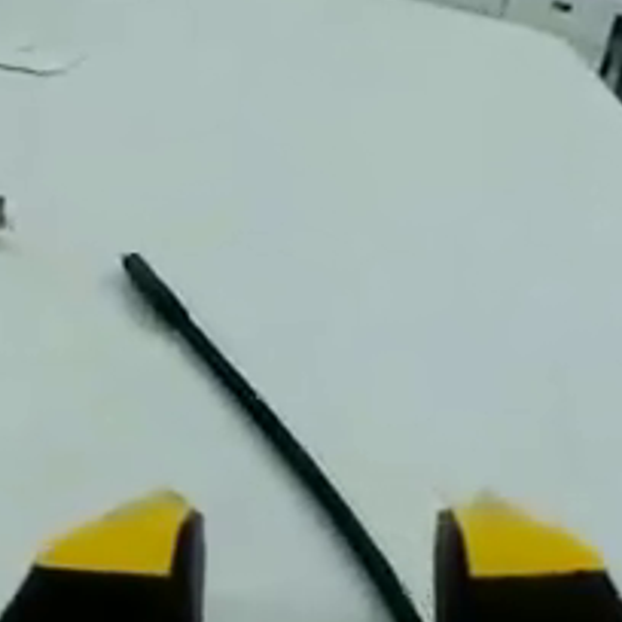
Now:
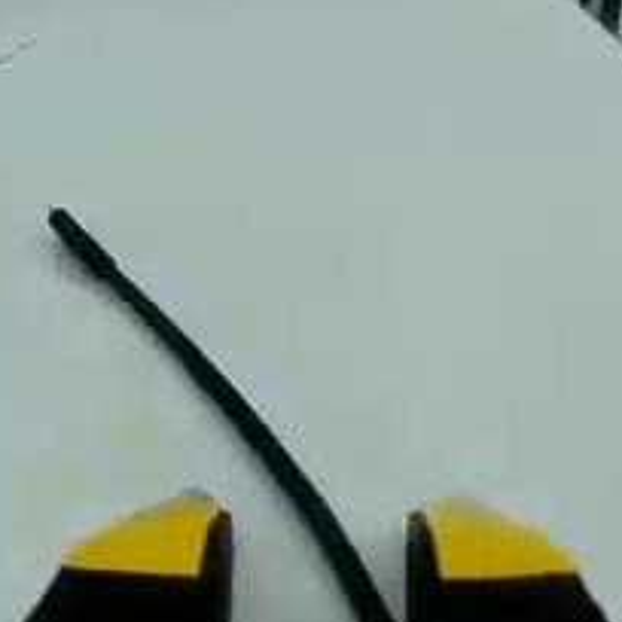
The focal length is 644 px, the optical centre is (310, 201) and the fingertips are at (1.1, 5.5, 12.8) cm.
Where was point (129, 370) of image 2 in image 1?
[184, 414]
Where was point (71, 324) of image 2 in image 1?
[126, 360]
